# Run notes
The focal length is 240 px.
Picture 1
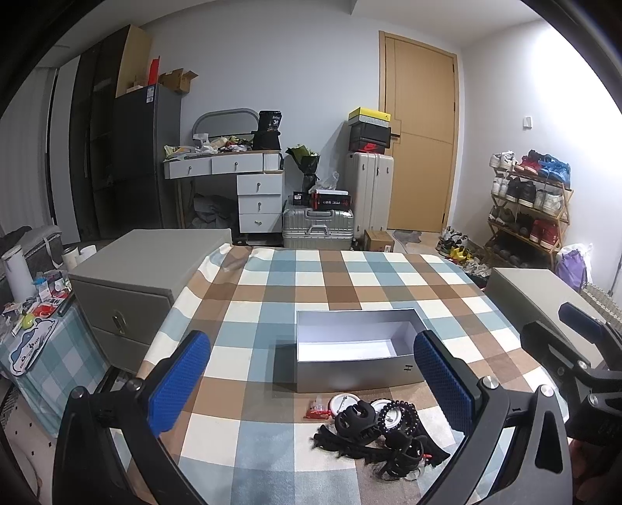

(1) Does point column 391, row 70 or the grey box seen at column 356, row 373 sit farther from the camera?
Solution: Point column 391, row 70
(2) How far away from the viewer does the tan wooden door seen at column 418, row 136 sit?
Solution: 194 cm
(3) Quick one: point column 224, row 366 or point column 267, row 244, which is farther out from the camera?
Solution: Point column 267, row 244
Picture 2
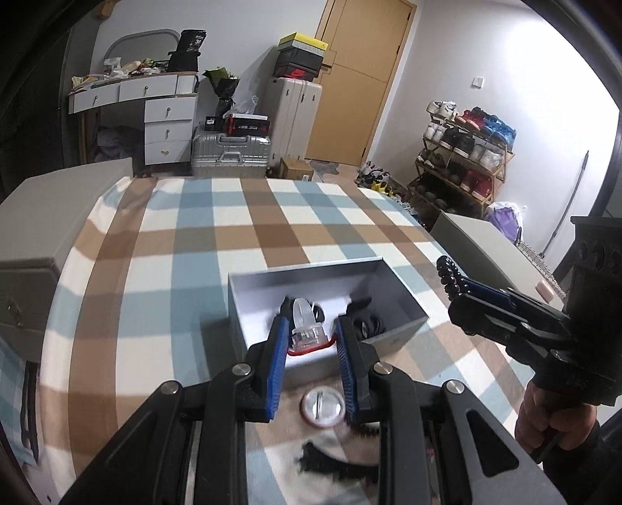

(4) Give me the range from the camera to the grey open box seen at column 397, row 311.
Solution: 26 cm
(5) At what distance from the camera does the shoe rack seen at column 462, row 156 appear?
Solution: 119 cm
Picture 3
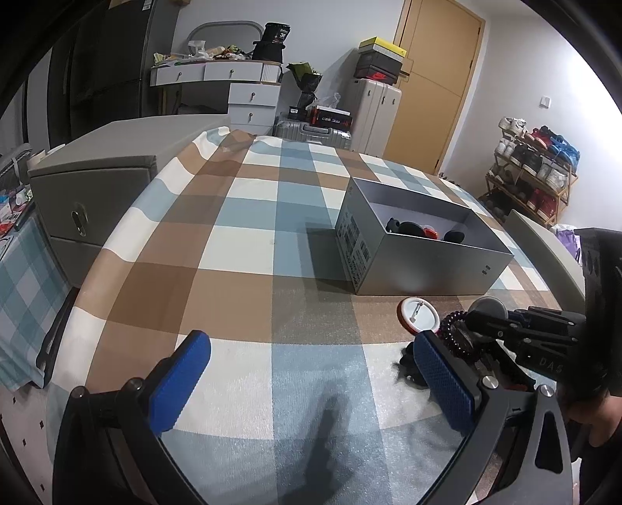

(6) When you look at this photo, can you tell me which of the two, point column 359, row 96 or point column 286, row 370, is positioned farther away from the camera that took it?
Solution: Point column 359, row 96
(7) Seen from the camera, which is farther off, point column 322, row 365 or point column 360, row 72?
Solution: Point column 360, row 72
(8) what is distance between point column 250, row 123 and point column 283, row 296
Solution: 164 cm
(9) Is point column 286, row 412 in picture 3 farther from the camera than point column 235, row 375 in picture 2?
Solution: Yes
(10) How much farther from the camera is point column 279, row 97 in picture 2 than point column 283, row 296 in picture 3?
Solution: 111 cm
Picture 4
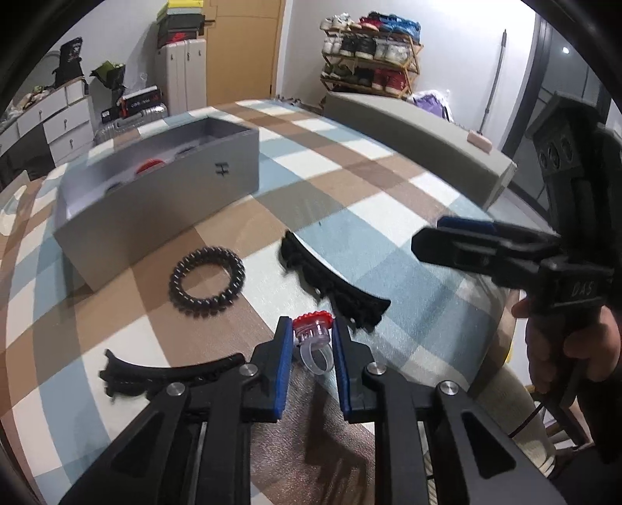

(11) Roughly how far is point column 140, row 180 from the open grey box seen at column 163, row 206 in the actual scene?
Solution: 3 cm
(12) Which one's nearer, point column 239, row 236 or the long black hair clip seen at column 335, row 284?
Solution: The long black hair clip seen at column 335, row 284
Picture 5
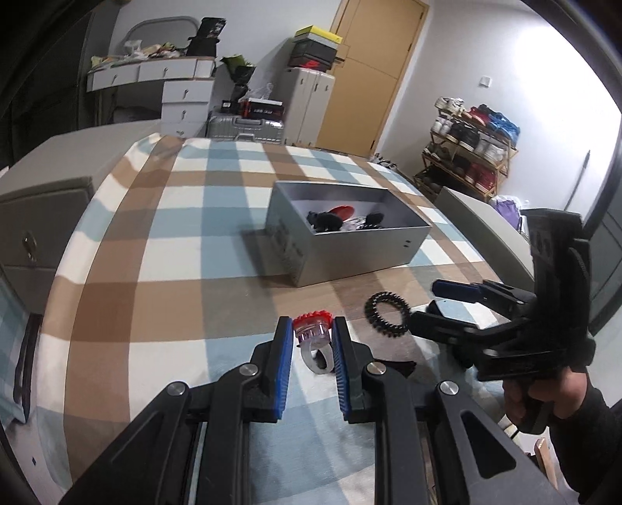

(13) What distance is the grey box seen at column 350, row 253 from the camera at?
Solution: 23 cm
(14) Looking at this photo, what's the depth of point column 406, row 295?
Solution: 27 cm
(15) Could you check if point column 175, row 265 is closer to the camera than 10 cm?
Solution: No
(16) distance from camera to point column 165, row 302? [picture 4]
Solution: 14 cm
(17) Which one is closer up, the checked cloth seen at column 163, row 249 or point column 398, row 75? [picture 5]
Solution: The checked cloth seen at column 163, row 249
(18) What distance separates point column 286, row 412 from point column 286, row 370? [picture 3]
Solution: 3 cm
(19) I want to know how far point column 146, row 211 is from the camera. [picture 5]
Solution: 25 cm
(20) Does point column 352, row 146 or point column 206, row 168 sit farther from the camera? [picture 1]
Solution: Point column 352, row 146
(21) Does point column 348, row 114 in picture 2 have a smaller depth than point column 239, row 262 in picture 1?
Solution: No
